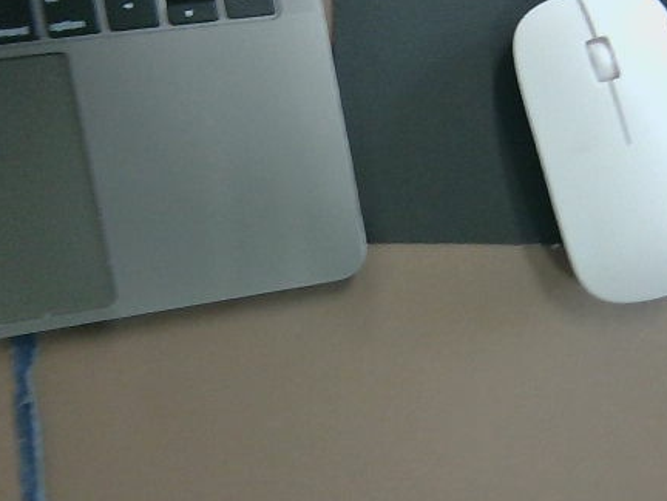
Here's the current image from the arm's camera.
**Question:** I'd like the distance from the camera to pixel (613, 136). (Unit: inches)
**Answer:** I'd estimate 9.4in.

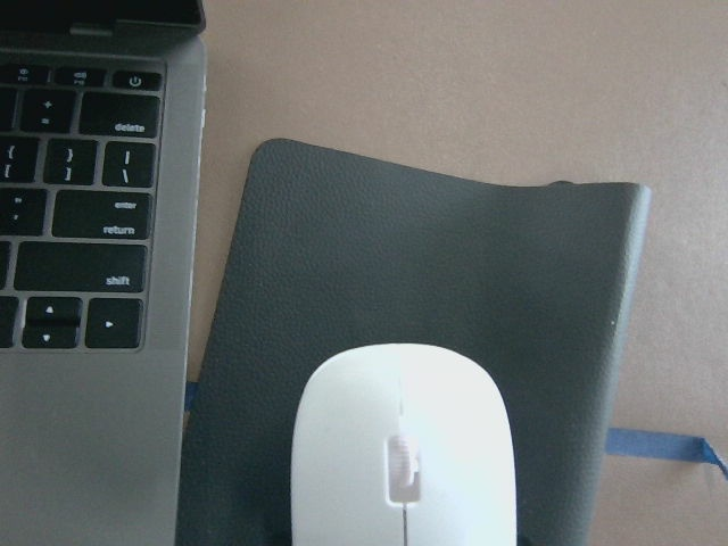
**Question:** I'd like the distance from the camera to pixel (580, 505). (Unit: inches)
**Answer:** I'd estimate 7.2in.

